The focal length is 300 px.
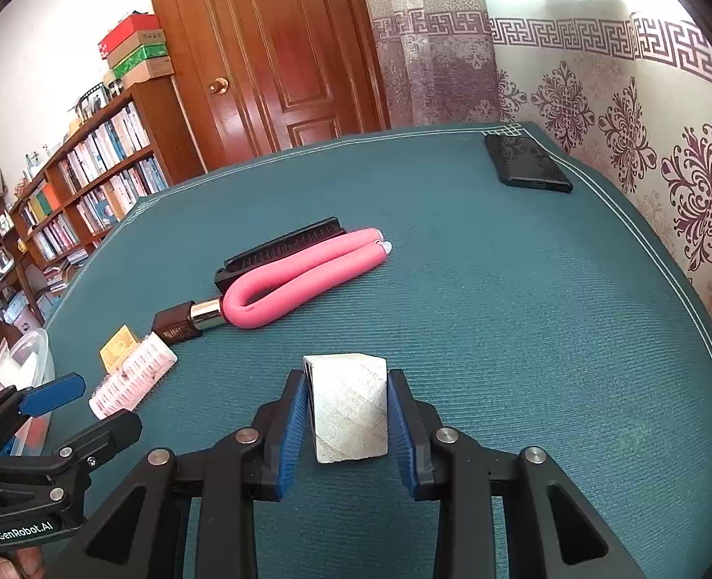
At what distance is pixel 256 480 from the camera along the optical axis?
61mm

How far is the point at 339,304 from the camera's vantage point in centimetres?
18.3

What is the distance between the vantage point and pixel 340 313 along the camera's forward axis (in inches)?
6.98

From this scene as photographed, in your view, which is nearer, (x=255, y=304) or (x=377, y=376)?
(x=377, y=376)

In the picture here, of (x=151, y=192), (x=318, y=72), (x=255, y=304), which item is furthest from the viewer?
(x=151, y=192)

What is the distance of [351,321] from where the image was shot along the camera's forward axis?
0.563ft

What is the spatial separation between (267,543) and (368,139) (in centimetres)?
47.0

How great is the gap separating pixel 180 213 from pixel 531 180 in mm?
443

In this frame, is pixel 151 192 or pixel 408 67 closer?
pixel 408 67

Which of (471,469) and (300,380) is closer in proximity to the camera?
(471,469)

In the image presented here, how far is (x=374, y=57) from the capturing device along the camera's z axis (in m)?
0.818

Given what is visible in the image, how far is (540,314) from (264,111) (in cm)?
115.0

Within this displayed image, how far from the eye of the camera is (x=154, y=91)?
2.439 ft

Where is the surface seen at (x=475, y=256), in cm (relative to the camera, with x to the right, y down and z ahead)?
(8.1, -2.3, 19.0)

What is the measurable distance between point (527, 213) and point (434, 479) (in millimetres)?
226

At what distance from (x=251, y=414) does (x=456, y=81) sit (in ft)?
1.776

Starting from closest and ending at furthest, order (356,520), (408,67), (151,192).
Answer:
(356,520)
(408,67)
(151,192)

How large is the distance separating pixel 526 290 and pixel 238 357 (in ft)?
0.587

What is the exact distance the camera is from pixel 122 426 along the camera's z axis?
10.2 cm

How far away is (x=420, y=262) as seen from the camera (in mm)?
196

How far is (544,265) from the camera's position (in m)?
0.172

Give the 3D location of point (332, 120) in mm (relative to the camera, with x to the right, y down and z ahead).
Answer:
(-81, -626, 986)

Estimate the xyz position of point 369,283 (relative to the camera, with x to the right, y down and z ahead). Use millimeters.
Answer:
(9, -4, 191)
